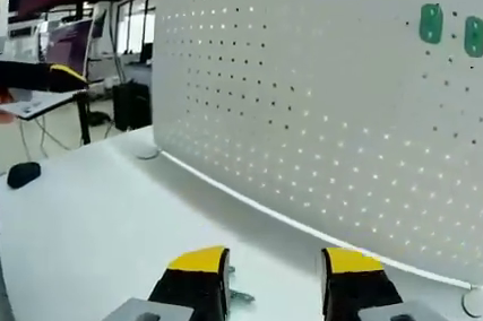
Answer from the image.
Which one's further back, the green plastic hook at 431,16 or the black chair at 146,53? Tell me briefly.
It's the black chair.
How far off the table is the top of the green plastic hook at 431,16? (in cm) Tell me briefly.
It reaches 33.0 cm.
